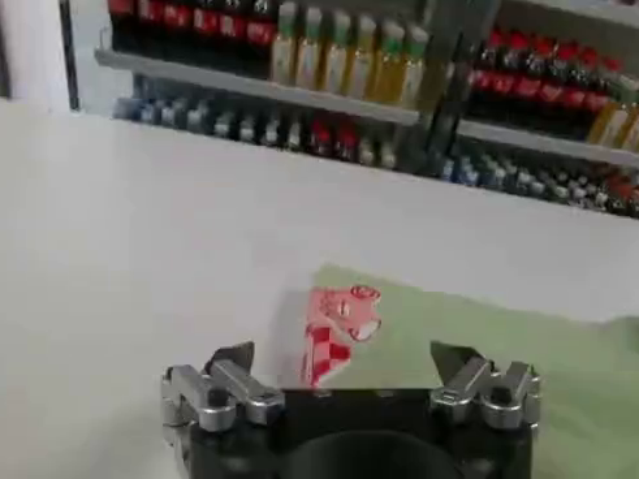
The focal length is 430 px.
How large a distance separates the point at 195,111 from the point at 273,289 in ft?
3.601

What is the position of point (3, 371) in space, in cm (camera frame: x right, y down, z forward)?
(-15.8, 6.6, 21.2)

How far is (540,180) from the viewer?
141.4cm

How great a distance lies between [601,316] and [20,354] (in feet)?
1.394

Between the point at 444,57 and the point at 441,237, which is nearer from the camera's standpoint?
the point at 441,237

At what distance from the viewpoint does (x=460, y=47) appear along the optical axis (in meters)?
1.059

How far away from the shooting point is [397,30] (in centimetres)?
115.4

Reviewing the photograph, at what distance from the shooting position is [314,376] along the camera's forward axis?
0.819 ft

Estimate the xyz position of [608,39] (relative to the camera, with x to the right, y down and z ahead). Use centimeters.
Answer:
(95.6, -66.1, 141.6)

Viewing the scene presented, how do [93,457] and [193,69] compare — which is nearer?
[93,457]

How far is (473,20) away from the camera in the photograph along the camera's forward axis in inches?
40.37

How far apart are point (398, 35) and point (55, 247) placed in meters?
1.088

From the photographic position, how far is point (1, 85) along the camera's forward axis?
1.749m

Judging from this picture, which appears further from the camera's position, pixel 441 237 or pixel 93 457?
pixel 441 237

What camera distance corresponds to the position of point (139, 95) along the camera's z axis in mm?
1427

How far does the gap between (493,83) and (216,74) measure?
75.9 centimetres

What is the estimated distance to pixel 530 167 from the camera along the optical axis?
4.903 ft

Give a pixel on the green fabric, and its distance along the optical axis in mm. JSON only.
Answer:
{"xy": [581, 376], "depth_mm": 290}

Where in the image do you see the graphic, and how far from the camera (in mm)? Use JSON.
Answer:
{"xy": [335, 335], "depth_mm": 281}
